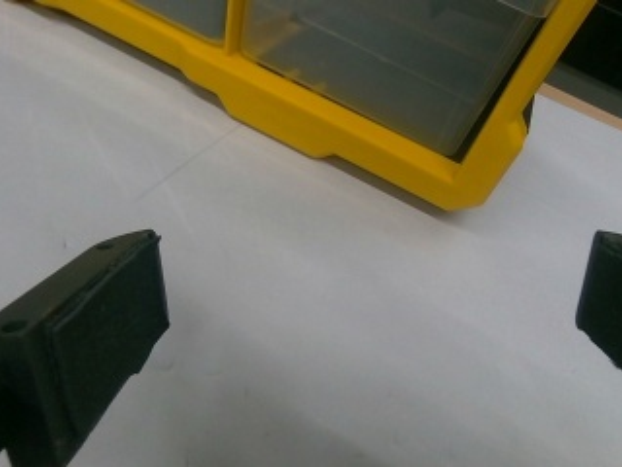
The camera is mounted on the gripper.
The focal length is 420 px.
camera to the spot at pixel (x=105, y=121) distance pls
Answer in a sentence.
The distance between the lens and the spot at pixel (x=105, y=121) is 190 mm.
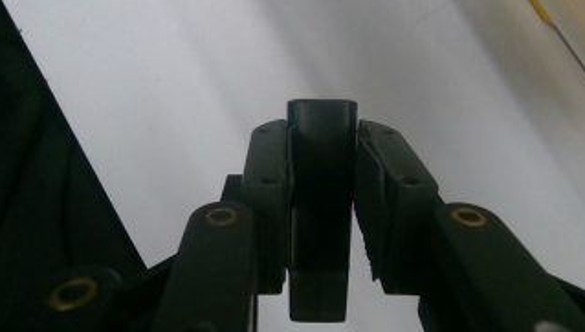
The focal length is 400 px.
camera to the spot at pixel (x=277, y=2) distance pls
Answer in a sentence.
The distance between the lens and the spot at pixel (x=277, y=2) is 243 mm.
